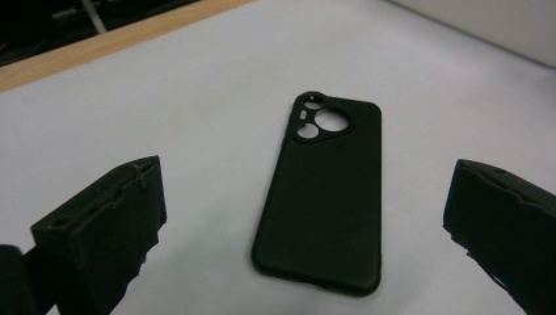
- How wide does the hand have to open to take the case, in cm?
= 7.5
